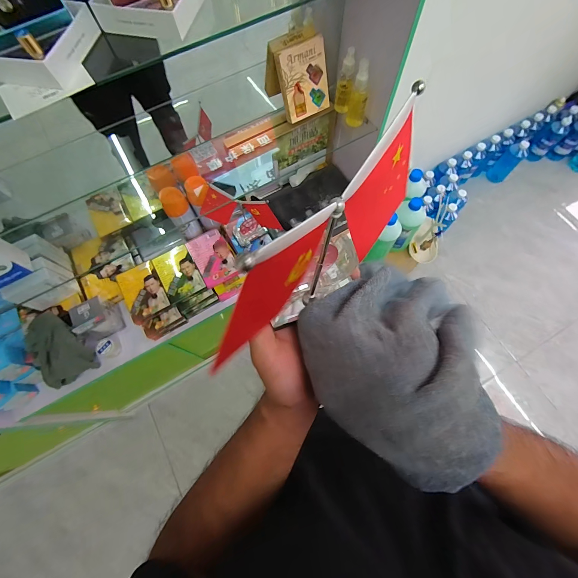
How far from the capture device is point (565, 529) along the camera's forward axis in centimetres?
24.4

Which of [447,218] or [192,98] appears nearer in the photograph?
[447,218]

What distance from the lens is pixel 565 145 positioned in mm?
1536

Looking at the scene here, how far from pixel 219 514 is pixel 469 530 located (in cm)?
21.9

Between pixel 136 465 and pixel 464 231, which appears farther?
pixel 464 231

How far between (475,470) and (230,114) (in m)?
2.427

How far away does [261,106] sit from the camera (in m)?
2.170

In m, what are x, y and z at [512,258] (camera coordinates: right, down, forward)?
(1.151, -0.157, 1.490)

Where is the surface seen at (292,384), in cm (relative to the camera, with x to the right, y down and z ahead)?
(0.3, 8.7, 26.4)

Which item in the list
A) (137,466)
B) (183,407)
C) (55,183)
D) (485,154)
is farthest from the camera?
(55,183)

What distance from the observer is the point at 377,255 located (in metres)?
1.126

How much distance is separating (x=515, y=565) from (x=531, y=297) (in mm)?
1580

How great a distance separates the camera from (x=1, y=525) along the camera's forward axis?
116.7 cm

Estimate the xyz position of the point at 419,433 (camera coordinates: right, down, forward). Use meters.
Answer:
(0.095, 0.105, 0.210)

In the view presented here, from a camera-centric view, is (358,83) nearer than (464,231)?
Yes

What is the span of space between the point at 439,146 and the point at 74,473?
2.291m

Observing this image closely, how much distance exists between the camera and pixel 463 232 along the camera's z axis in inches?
62.14

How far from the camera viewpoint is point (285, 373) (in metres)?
0.260

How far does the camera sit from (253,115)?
7.182ft

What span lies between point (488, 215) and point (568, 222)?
38.6 centimetres

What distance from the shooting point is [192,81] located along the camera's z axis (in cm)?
196.0

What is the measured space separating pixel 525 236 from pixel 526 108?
63.2 cm

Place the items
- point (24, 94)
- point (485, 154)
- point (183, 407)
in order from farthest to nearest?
point (485, 154), point (183, 407), point (24, 94)
